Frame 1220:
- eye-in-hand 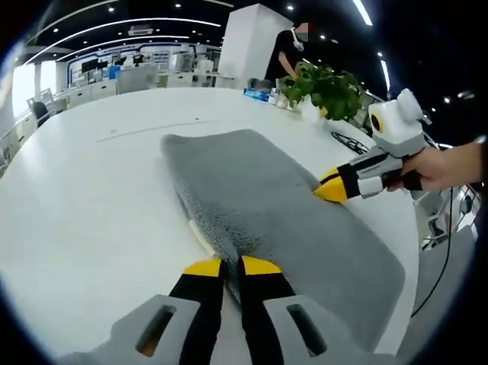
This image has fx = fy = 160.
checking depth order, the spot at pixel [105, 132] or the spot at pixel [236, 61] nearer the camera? the spot at pixel [105, 132]
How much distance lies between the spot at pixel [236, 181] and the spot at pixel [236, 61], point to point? about 3396 mm
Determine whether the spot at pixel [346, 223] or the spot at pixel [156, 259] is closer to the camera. the spot at pixel [156, 259]
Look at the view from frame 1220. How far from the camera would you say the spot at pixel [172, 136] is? about 207 mm
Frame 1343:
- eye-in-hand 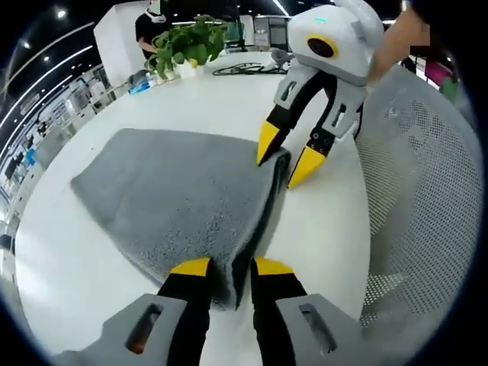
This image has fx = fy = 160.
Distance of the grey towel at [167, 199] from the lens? about 158 mm
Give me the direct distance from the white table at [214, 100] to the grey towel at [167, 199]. about 275 mm
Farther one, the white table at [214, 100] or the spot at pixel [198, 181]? the white table at [214, 100]
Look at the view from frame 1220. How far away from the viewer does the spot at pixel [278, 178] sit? about 193 mm
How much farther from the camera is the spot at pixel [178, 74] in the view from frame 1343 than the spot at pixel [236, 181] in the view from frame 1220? 431 mm
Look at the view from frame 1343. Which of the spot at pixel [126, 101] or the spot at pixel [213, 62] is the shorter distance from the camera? the spot at pixel [126, 101]
